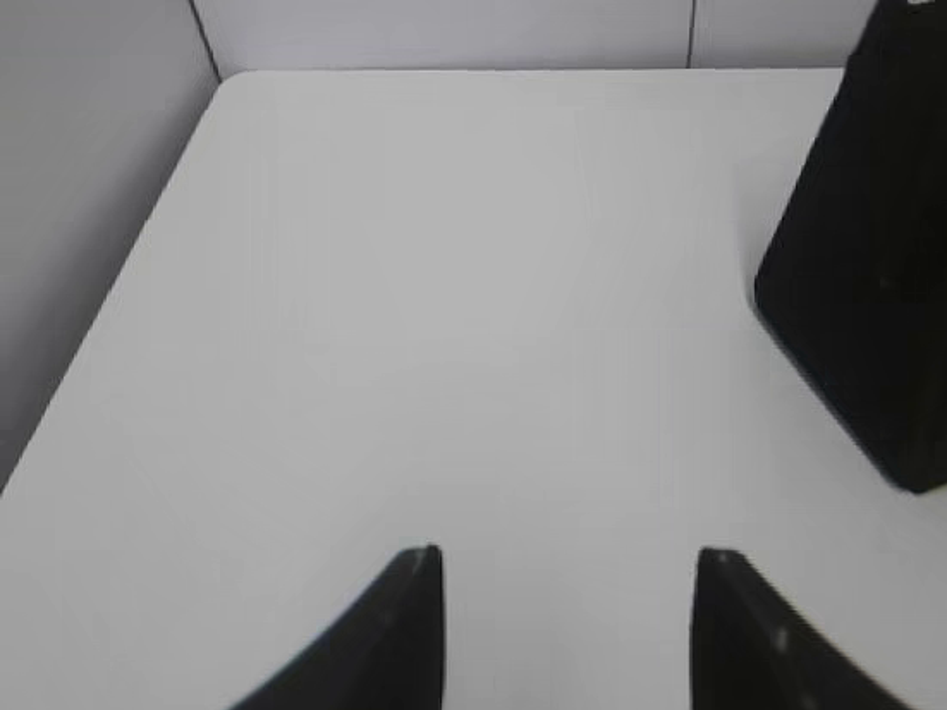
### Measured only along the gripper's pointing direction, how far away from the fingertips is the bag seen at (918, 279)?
Around 23.0 centimeters

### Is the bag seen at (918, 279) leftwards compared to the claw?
No

